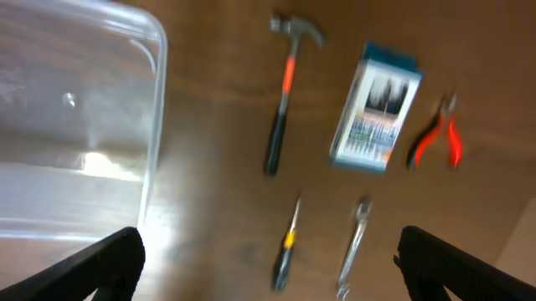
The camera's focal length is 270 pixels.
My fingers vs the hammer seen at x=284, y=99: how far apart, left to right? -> Right 0.8 inches
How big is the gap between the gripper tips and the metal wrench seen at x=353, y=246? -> 13.8 inches
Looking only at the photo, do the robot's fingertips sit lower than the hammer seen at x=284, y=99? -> Yes
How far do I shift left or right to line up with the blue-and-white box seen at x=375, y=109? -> Right 5.1 inches
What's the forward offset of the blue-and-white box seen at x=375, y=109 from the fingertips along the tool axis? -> 9.6 inches
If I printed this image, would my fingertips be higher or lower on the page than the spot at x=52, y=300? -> Higher
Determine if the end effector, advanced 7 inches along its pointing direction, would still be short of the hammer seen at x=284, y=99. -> Yes
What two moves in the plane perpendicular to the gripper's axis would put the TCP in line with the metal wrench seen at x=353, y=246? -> Right 5.1 inches, then down 8.9 inches
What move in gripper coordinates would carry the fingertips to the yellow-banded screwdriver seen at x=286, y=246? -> Right 1.1 inches, then down 8.0 inches, then forward 8.3 inches
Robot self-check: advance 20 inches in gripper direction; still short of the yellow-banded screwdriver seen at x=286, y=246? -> No
